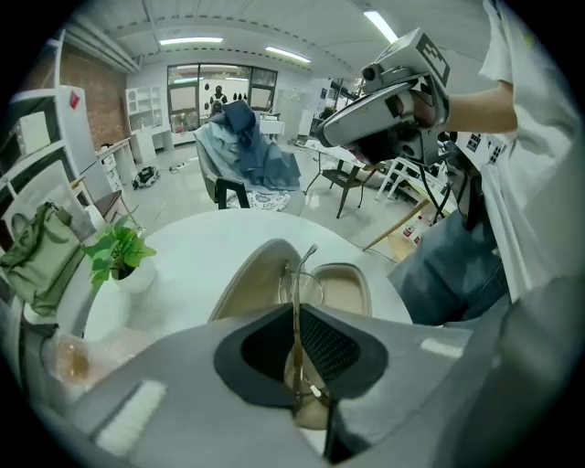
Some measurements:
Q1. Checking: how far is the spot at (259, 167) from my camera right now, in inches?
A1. Roughly 26.4 inches from the viewpoint.

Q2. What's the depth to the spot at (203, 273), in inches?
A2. Its depth is about 6.4 inches.

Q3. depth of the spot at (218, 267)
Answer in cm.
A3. It's roughly 17.3 centimetres from the lens.

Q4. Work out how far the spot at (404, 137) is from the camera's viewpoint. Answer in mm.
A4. It's roughly 131 millimetres from the lens.

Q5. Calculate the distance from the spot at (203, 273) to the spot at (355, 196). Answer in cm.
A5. Roughly 215.8 centimetres.

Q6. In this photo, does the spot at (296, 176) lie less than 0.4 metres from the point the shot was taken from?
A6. no

